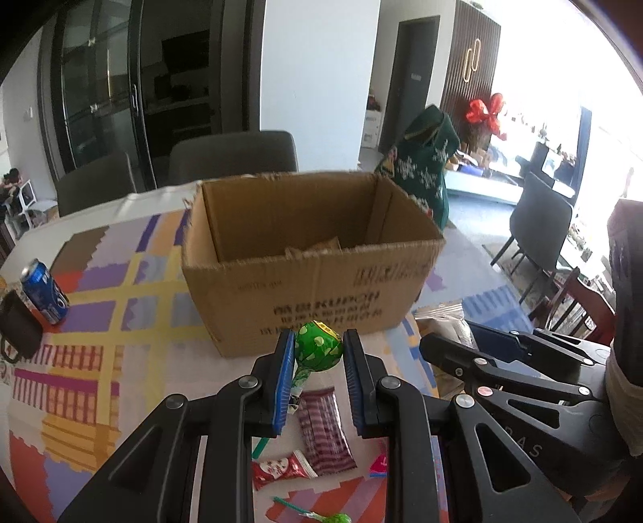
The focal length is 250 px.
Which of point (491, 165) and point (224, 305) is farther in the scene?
point (491, 165)

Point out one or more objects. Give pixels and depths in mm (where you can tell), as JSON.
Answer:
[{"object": "patterned tablecloth", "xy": [121, 306], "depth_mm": 292}, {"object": "small red candy", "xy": [281, 469], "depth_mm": 172}, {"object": "green lollipop", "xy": [318, 349], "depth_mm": 114}, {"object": "blue soda can", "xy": [43, 291]}, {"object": "open cardboard box", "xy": [314, 258], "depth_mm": 179}, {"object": "purple striped bar", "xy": [326, 429], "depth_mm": 214}]

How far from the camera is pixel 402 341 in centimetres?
30.3

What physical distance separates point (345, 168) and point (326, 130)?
28.6 centimetres

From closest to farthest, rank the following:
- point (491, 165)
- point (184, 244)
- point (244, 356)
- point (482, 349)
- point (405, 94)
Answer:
point (482, 349)
point (184, 244)
point (244, 356)
point (491, 165)
point (405, 94)

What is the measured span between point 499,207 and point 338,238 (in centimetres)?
318.0

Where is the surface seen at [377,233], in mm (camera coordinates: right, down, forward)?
(83, -57, 342)

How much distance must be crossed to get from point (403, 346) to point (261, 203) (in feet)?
0.837

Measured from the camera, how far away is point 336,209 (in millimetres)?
325

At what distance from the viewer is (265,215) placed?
0.999ft

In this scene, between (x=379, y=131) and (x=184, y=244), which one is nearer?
(x=184, y=244)

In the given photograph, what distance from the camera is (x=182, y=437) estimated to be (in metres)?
0.053

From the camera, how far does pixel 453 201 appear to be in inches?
91.08

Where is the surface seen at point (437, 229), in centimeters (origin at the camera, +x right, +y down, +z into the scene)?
(11.7, -4.3, 22.2)

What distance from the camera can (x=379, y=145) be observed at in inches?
129.34

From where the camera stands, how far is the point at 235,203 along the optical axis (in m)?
0.279

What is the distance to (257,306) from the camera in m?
0.204

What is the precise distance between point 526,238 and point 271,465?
1584 millimetres
